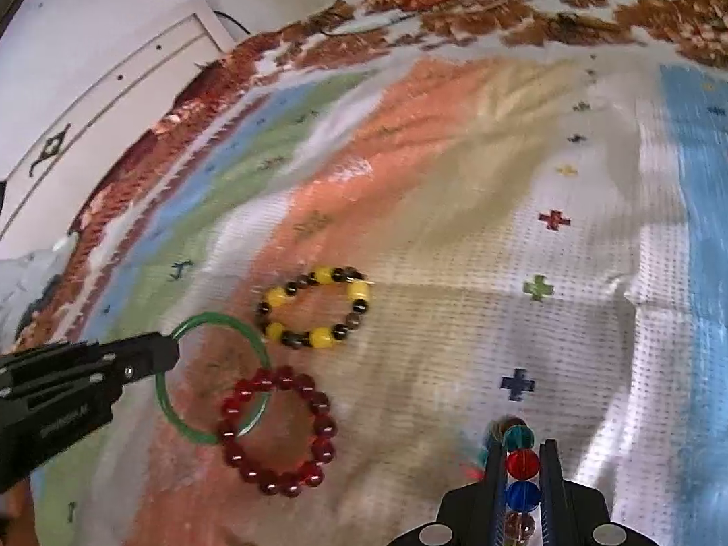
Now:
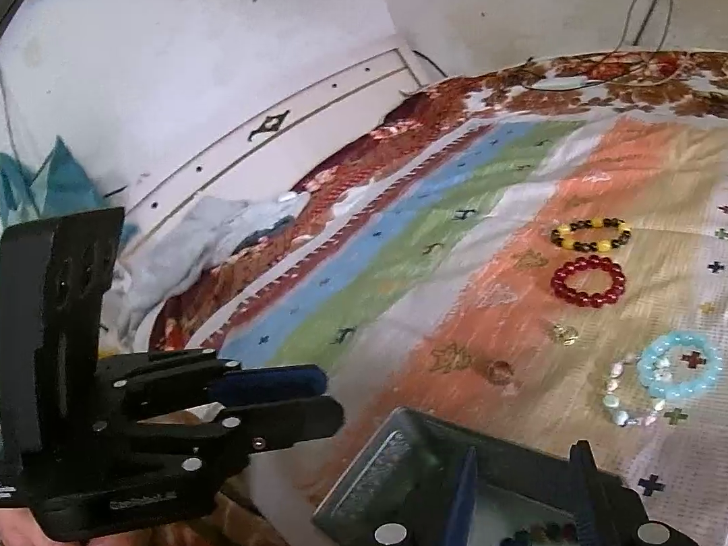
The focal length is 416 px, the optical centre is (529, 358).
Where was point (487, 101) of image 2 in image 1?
[280, 59]
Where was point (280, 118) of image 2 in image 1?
[60, 137]
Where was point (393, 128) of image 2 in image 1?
[175, 116]
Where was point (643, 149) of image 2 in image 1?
[438, 106]
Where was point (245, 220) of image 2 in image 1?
[23, 289]
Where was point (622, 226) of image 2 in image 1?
[356, 287]
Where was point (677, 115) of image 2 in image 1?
[507, 46]
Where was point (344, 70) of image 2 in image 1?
[132, 55]
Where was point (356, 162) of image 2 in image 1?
[128, 174]
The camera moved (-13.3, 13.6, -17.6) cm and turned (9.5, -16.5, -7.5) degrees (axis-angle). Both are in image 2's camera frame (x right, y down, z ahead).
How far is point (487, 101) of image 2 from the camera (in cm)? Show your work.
Match in image 1: (280, 59)
Lens distortion: too large to triangulate
Depth by eye ≈ 96.8 cm
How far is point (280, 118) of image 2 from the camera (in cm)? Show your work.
Match in image 1: (60, 137)
Lens distortion: too large to triangulate
Depth by eye ≈ 85.0 cm
